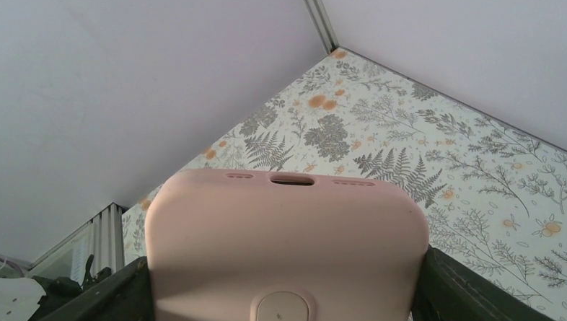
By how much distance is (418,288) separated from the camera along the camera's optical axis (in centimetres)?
9.0

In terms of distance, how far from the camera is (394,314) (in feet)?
0.28

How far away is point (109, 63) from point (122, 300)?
2.298 feet

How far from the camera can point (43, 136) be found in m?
0.67

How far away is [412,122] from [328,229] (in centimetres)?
52.4

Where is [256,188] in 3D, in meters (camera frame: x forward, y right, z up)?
(0.077, -0.007, -0.007)

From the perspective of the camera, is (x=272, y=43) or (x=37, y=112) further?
(x=272, y=43)

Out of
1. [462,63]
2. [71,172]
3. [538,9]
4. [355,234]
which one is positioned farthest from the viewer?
[71,172]

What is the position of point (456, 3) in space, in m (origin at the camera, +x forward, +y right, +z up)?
(0.410, 0.230, 0.209)

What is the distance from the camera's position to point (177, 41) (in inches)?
26.83

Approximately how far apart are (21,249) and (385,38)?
1020mm

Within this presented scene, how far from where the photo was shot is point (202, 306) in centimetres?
8.3

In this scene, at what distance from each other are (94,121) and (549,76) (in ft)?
2.68

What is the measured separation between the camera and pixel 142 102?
2.366 feet

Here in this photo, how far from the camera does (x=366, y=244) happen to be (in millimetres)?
79

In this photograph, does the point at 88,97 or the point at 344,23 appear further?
the point at 344,23

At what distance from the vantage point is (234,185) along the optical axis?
0.255ft

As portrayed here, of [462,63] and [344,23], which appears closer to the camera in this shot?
[462,63]

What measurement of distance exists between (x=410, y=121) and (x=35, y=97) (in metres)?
0.74

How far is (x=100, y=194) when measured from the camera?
31.64 inches

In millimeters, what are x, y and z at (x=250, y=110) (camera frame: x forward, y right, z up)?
(859, -91, 140)

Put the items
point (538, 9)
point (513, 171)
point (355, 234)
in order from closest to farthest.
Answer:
1. point (355, 234)
2. point (538, 9)
3. point (513, 171)

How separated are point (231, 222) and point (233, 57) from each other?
73.8cm
